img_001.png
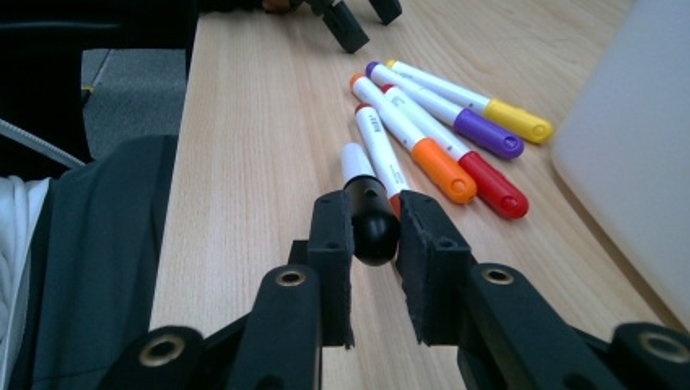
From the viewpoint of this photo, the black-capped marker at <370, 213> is 9.7 cm away.
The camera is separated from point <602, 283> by 17.7 cm.
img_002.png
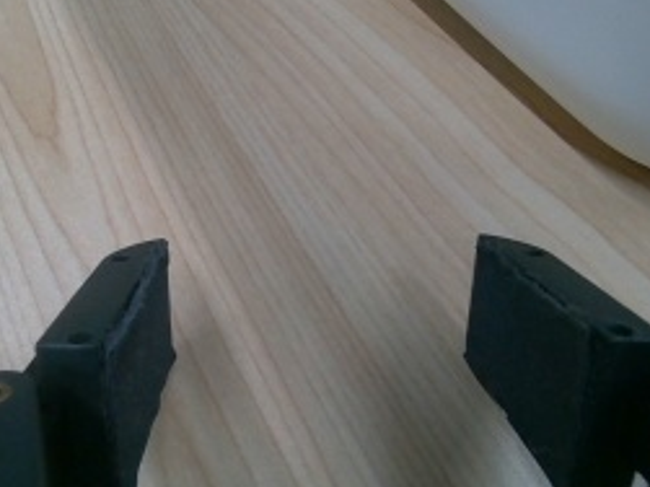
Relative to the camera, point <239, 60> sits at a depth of 14.7 cm.
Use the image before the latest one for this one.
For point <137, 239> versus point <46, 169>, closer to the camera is point <137, 239>.
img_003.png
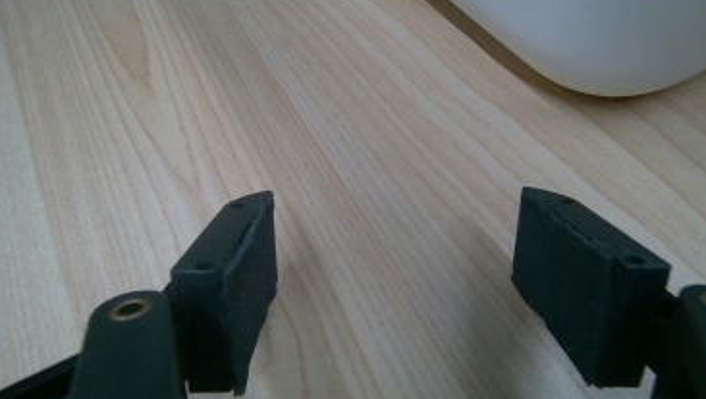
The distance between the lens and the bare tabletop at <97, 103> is 13.9 cm.
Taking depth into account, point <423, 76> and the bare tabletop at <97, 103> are 10.9 cm apart.
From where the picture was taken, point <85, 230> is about 11.6 cm away.
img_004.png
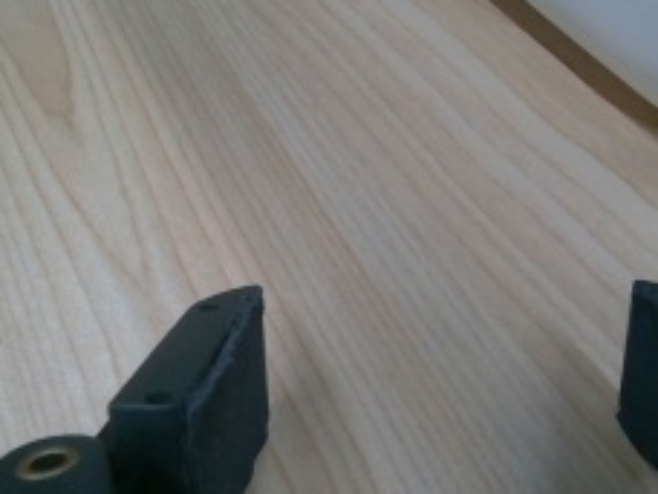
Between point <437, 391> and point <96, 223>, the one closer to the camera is point <437, 391>.
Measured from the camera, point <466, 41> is 15.5 cm away.
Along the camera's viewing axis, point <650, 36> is 11.9 cm out.
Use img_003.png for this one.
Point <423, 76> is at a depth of 14.1 cm.
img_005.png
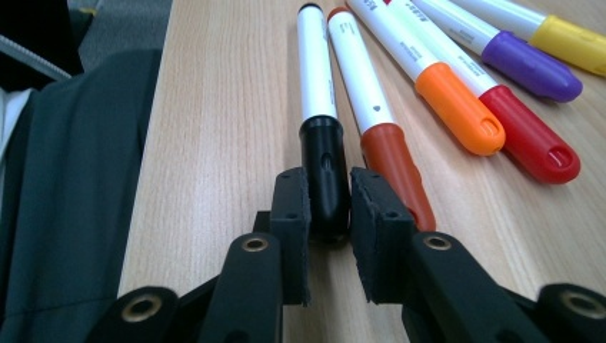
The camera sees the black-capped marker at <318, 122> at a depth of 10.7 cm.
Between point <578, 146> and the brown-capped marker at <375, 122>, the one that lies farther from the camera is point <578, 146>.
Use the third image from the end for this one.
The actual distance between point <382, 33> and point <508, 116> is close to 5.6 cm.
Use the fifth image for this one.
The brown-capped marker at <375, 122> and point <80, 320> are 17.0 cm apart.
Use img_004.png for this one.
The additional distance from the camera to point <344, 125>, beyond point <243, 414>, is 6.4 cm.
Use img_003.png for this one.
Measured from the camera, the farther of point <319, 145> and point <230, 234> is point <319, 145>.
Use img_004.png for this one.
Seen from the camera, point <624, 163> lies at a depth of 13.0 cm.
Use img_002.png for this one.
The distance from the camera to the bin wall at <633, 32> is 11.0 cm.
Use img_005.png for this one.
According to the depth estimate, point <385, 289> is 7.4 cm from the camera.
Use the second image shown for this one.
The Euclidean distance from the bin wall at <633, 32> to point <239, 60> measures 8.8 cm.
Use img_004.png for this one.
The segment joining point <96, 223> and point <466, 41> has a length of 9.6 cm.
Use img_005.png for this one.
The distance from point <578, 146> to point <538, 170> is 3.7 cm.
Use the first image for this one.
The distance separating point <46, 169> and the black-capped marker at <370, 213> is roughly 35.3 cm.
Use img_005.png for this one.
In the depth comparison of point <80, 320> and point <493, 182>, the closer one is point <493, 182>.
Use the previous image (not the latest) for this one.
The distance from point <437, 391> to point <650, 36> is 8.0 cm.
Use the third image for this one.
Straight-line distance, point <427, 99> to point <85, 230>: 10.8 cm.
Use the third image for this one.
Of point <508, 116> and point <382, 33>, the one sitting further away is point <382, 33>.
